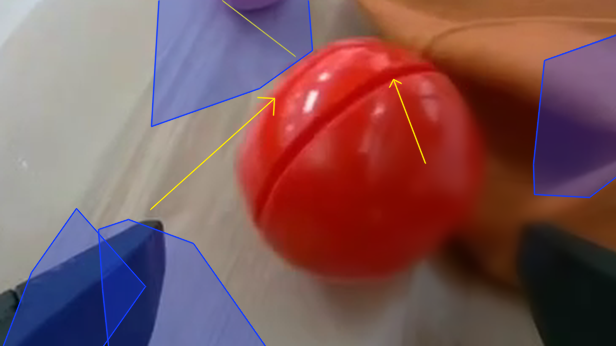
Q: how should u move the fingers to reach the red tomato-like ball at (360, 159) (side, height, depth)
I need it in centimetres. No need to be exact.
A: right: 0 centimetres, then up: 2 centimetres, then forward: 0 centimetres
